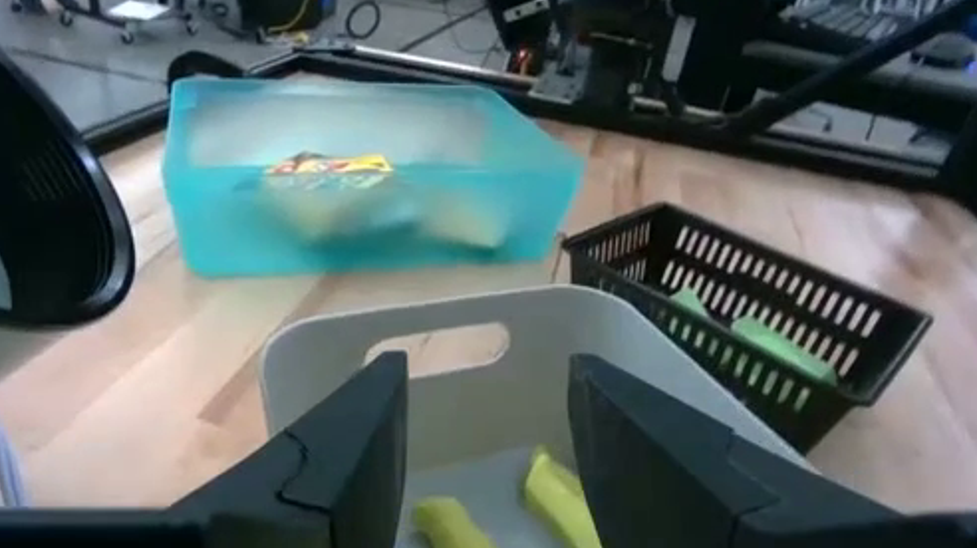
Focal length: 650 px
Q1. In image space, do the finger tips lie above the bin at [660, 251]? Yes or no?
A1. no

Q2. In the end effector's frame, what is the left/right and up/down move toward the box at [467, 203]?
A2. right: 1.4 cm, down: 5.4 cm

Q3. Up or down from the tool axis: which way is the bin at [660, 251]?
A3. down

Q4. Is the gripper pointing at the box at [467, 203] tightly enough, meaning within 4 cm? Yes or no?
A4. no

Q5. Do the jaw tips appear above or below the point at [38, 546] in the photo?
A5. above

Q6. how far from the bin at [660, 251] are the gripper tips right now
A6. approx. 38.4 cm

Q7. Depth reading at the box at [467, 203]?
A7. approx. 43.6 cm

